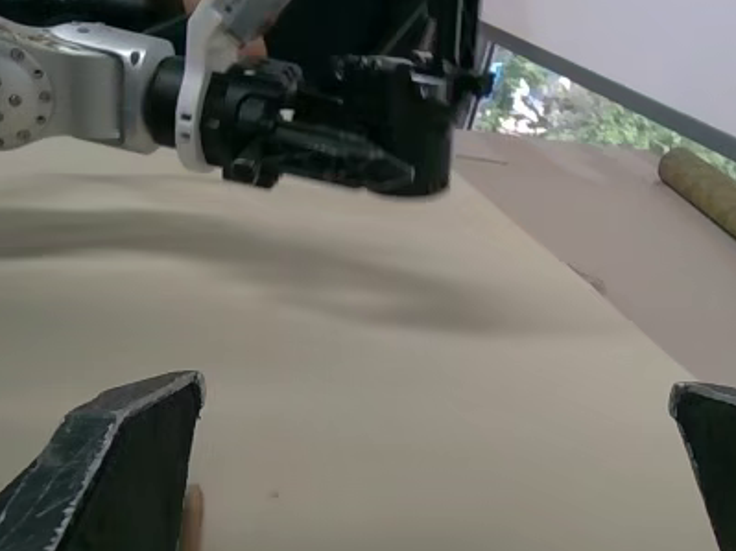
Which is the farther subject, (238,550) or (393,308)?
(393,308)

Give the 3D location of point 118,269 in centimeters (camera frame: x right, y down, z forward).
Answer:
(-13.3, -0.2, 39.3)

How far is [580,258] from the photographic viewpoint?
1.787 feet

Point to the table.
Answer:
[415,432]

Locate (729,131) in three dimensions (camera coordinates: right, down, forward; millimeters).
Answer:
(472, -187, 933)

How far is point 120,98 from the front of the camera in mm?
381

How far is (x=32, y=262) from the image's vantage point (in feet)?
1.256

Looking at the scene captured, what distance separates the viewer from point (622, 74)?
109.7 cm

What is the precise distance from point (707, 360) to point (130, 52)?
37.3cm

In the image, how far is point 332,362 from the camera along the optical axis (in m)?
0.353

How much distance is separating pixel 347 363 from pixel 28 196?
23.2cm

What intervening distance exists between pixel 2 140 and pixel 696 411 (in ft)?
1.213

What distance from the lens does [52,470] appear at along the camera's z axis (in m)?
0.068

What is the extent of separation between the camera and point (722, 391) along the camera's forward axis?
3.43 inches

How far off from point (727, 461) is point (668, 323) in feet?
1.358

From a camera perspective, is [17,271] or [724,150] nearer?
[17,271]

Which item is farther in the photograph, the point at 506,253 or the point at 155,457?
the point at 506,253

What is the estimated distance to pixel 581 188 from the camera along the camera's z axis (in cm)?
71.7
